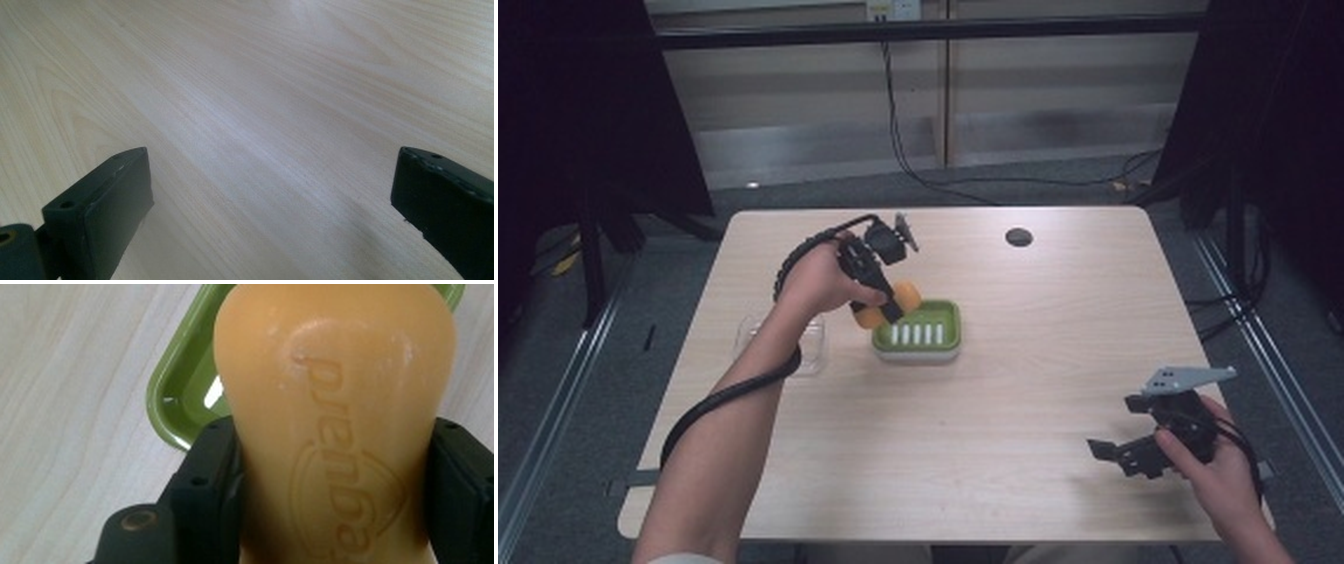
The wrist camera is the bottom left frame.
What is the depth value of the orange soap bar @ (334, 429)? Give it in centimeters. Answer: The depth is 7.6 cm.
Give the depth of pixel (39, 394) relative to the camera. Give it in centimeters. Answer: Pixel (39, 394) sits about 21.1 cm away.
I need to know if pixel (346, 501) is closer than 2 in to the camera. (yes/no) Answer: no
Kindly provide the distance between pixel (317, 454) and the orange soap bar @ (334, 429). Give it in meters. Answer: It comes to 0.006 m.
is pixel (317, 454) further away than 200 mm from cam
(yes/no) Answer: no
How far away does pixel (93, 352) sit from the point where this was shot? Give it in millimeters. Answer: It's roughly 208 mm from the lens.
